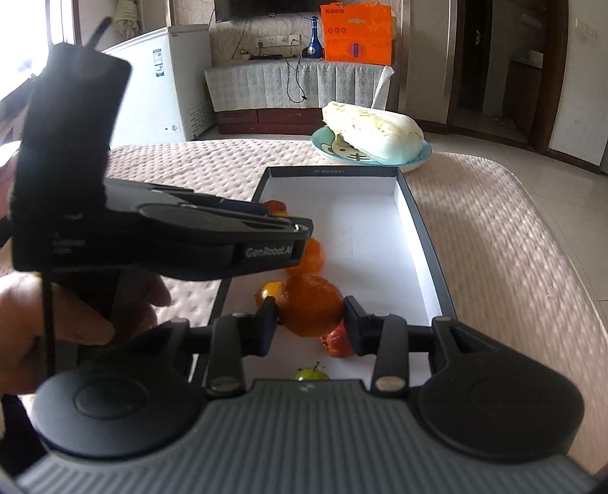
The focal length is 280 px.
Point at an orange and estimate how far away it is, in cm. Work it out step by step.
Location: (309, 304)
Opposite edges: (276, 305), (342, 305)
Span in the image = 342 − 276 = 66 px
True span ≈ 3.2 cm
Distance from the camera = focal length × true span ÷ span in the image = 280 × 3.2 ÷ 66 = 13.6 cm
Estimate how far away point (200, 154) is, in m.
0.508
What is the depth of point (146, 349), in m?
0.067
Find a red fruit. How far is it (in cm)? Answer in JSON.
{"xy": [336, 344], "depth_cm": 18.2}
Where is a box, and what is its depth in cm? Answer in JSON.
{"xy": [357, 31], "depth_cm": 129.6}
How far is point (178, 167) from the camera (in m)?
0.477
